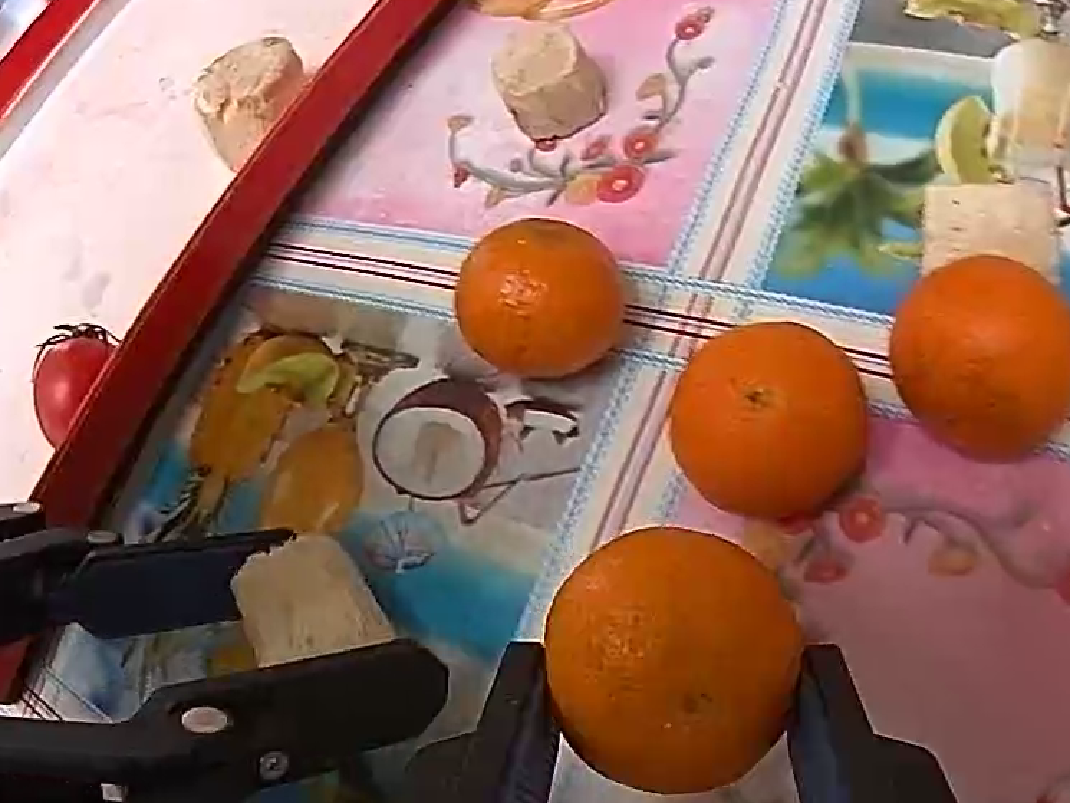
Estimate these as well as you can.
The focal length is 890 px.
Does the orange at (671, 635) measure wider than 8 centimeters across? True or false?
false
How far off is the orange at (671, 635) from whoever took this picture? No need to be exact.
~11 centimeters
